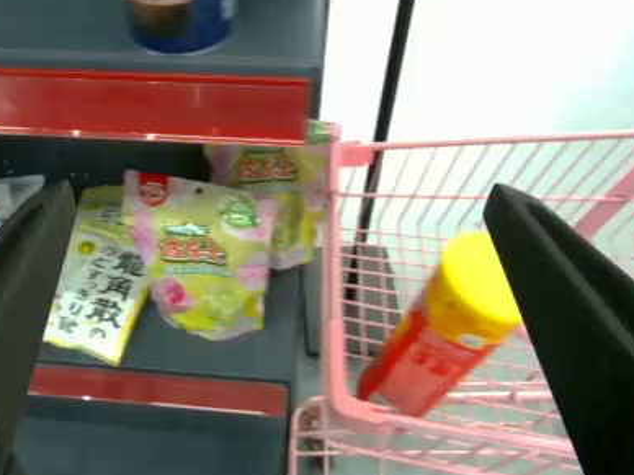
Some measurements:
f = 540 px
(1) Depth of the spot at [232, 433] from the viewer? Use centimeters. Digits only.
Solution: 96.4
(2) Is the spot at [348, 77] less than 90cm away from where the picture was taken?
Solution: no
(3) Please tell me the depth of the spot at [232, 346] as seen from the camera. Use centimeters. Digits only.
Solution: 64.2
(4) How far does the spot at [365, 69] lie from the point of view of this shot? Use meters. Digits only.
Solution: 2.027
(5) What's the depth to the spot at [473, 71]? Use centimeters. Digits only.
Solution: 211.3
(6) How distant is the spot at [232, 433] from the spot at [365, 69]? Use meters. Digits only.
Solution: 1.485
